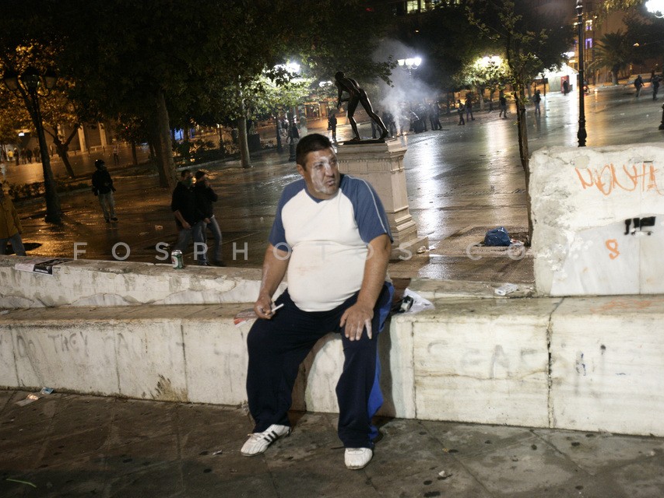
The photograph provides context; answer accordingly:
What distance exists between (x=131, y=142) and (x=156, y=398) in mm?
30330

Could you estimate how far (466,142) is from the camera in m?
29.9

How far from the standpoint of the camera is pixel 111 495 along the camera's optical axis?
381 centimetres

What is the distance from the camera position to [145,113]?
737 inches

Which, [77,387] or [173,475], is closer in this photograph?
[173,475]

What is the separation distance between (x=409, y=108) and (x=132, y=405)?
4195cm

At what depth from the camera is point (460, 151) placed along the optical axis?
85.8 ft

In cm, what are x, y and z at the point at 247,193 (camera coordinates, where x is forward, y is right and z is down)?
(2130, -251, -166)

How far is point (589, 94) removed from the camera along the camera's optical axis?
201 feet

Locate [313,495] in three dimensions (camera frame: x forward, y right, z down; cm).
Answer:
(361, -9, 124)

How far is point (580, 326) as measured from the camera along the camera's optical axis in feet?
12.5

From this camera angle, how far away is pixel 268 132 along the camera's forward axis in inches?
2458

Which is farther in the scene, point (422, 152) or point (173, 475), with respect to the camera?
point (422, 152)

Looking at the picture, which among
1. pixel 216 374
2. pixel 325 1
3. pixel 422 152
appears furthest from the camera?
pixel 422 152

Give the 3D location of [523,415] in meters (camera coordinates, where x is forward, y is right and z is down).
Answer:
(4.05, 1.08, 0.94)

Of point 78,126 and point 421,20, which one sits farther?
point 421,20

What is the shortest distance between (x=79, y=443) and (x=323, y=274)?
1.97 metres

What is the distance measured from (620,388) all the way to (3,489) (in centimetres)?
342

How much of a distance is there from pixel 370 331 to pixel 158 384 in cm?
195

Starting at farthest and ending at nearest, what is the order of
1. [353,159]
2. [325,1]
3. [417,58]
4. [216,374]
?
1. [417,58]
2. [325,1]
3. [353,159]
4. [216,374]

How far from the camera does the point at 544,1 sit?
5178 cm

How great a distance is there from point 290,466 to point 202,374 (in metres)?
1.22

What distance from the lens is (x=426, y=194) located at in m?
16.8
